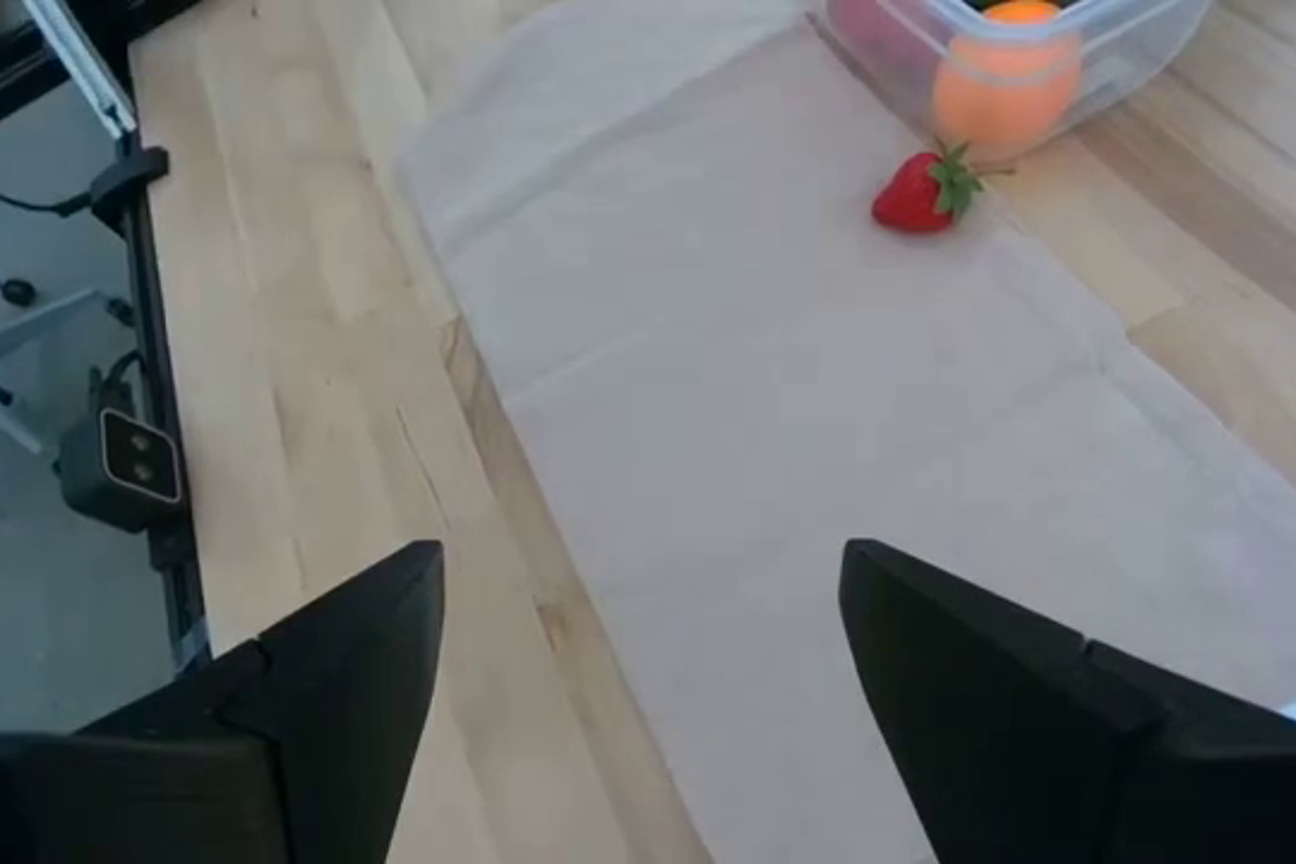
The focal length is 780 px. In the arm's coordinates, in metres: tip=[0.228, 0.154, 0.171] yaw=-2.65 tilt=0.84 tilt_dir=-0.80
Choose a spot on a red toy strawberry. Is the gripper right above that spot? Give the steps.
Red toy strawberry: pixel (920, 205)
Going straight down, the gripper lands at: (774, 713)
Gap right in the picture ≈ 0.083 m
Gap up in the picture ≈ 0.199 m
Picture right, in the arm's axes = (cos(yaw), sin(yaw)) = (cos(-2.65), sin(-2.65)) = (-0.882, -0.472)
Picture up, in the arm's axes = (-sin(yaw), cos(yaw)) = (0.472, -0.882)
Move = gap right · picture right + gap up · picture up = 0.083 · (-0.882, -0.472) + 0.199 · (0.472, -0.882) = (0.021, -0.215) m
Target = tip + move = (0.228, 0.154) + (0.021, -0.215) = (0.249, -0.061) m
Distance to move = √(0.021² + (-0.215)²) = 0.216 m
Lined up (within 0.02 m)? 0.216 ≥ 0.02, so no
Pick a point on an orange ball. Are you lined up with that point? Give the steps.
Orange ball: pixel (1006, 82)
Going straight down, the gripper lands at: (774, 713)
Gap right in the picture ≈ 0.117 m
Gap up in the picture ≈ 0.224 m
Picture right, in the arm's axes = (cos(yaw), sin(yaw)) = (cos(-2.65), sin(-2.65)) = (-0.882, -0.472)
Picture up, in the arm's axes = (-sin(yaw), cos(yaw)) = (0.472, -0.882)
Move = gap right · picture right + gap up · picture up = 0.117 · (-0.882, -0.472) + 0.224 · (0.472, -0.882) = (0.003, -0.253) m
Target = tip + move = (0.228, 0.154) + (0.003, -0.253) = (0.231, -0.099) m
Distance to move = √(0.003² + (-0.253)²) = 0.253 m
Lined up (within 0.02 m)? 0.253 ≥ 0.02, so no
